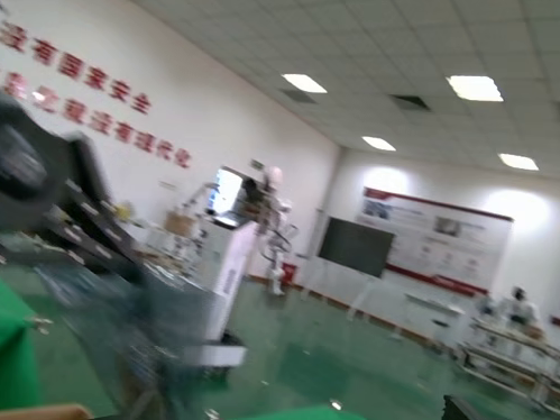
* **the point at (35,49) camera depth:** 6.33 meters
* **the point at (172,162) z-depth:** 8.14 meters
* **camera depth of the point at (351,74):** 6.98 meters
* **the point at (322,414) depth from viewpoint:** 1.28 meters
* **farther from viewpoint the point at (283,407) vs the point at (47,35):** The point at (47,35)
